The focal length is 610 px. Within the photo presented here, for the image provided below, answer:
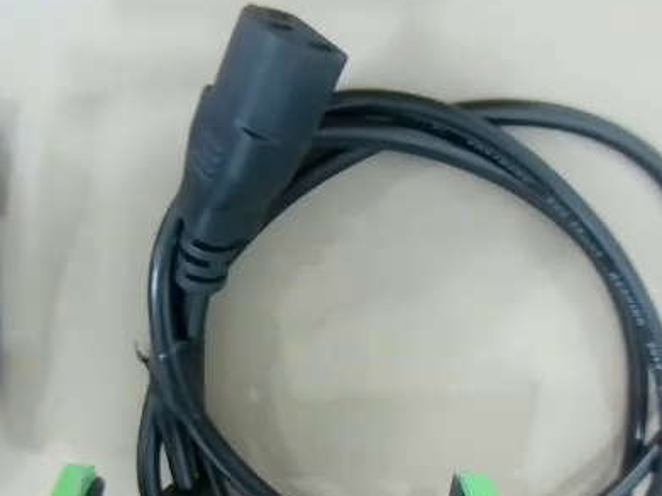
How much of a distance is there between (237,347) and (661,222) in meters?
0.120

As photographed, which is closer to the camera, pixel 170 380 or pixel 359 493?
pixel 170 380

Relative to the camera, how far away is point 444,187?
15.0 cm

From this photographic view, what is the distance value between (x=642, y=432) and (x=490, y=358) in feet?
0.186

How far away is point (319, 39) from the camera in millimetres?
108

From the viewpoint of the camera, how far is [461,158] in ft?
0.461

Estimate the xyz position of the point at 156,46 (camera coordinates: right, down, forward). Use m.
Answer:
(-0.041, -0.049, 0.139)

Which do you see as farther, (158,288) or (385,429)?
(385,429)

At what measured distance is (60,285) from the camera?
150mm

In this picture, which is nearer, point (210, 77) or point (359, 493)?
point (210, 77)

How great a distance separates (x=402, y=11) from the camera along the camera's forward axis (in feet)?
0.459

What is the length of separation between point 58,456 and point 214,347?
60 millimetres

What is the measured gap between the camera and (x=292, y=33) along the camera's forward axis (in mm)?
106

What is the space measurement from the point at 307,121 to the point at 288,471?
0.102 m

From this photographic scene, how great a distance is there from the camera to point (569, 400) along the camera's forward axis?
0.542 feet

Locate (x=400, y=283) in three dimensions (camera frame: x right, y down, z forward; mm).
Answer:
(17, 9, 155)

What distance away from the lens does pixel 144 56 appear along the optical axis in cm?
13.9

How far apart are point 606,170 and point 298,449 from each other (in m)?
0.112

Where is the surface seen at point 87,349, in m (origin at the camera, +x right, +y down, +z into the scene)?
(-0.065, 0.026, 0.154)

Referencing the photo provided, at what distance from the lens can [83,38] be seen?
0.448 ft

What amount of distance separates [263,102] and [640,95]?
103mm
